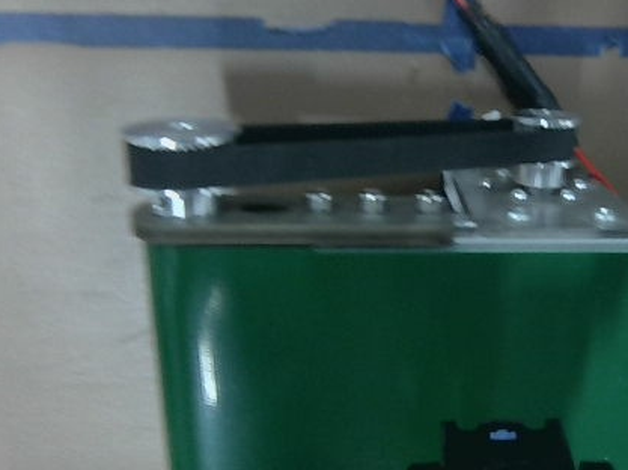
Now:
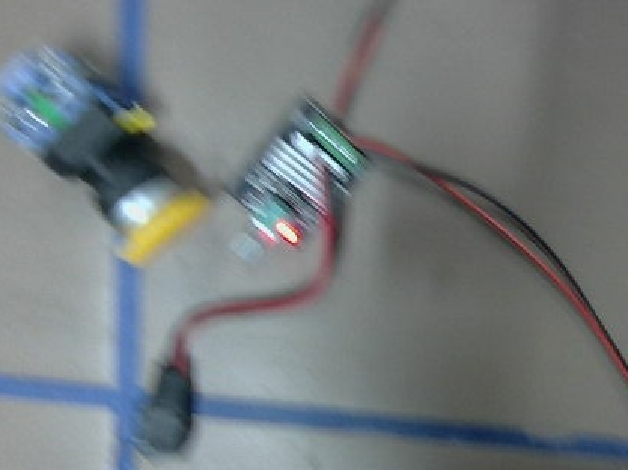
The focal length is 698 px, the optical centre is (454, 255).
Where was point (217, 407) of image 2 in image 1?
out of view
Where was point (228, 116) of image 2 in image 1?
out of view
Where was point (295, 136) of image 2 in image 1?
out of view
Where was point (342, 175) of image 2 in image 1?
out of view
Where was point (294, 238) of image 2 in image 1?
out of view
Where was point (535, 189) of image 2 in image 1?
out of view
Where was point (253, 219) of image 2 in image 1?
out of view
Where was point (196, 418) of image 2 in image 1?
out of view
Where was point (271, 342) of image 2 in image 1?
out of view
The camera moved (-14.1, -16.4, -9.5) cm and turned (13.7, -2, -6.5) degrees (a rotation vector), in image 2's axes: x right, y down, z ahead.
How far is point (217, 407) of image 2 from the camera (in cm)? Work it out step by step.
Match in image 1: out of view, so can't triangulate
Estimated depth ≈ 30.3 cm
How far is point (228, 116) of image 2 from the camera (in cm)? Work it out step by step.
Match in image 1: out of view, so can't triangulate
Estimated depth ≈ 28.3 cm
